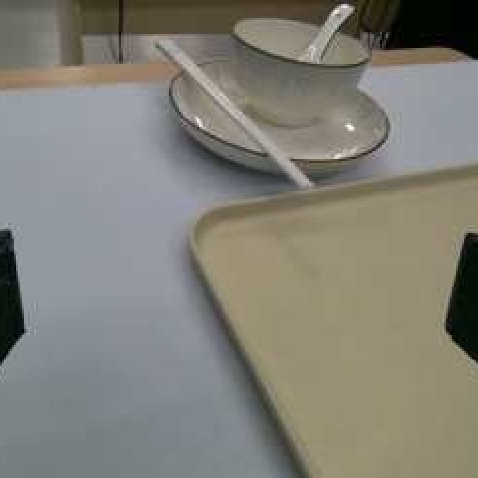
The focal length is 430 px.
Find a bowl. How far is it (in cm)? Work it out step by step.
Position in the image: (293, 88)
Opposite edges: (233, 62), (358, 87)
Span in pixels = √((358 - 233)² + (87 - 62)²) = 127 px
Physical span ≈ 10.1 cm
Distance = focal length × physical span / span in pixels = 430 × 10.1 / 127 = 34.2 cm
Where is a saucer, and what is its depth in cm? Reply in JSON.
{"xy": [325, 146], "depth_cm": 35.9}
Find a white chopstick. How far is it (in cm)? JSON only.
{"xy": [238, 114], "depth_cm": 32.8}
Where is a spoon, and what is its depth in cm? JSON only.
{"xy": [331, 22], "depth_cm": 38.6}
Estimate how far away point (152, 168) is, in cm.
32.2
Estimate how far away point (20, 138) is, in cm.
33.4
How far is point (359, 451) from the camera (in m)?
0.181
